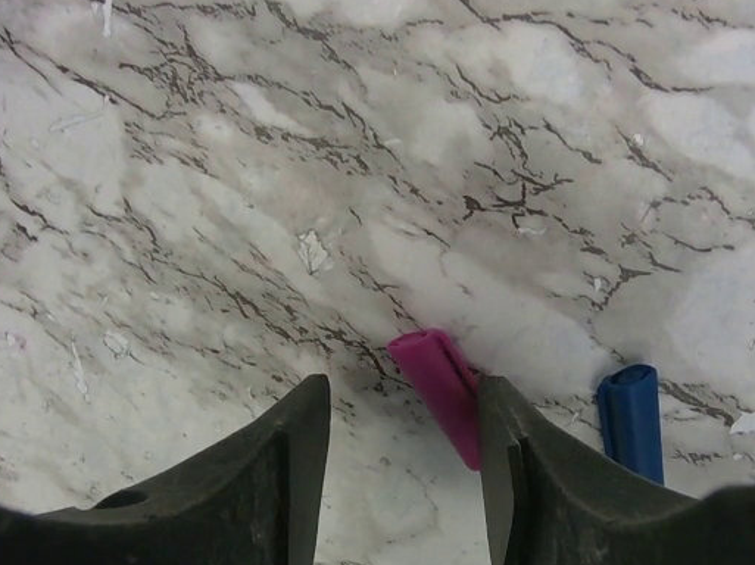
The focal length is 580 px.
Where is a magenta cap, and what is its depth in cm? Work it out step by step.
Position in the image: (429, 358)
Edge pixels: (430, 408), (474, 378)
Apparent size = √((474 − 430)² + (408 − 378)²) = 53 px
Actual size ≈ 1.4 cm
Distance from the camera = focal length × actual size / apparent size = 580 × 1.4 / 53 = 15.3 cm
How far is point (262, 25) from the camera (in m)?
0.134
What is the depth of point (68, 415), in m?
0.180
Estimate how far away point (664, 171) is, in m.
0.133
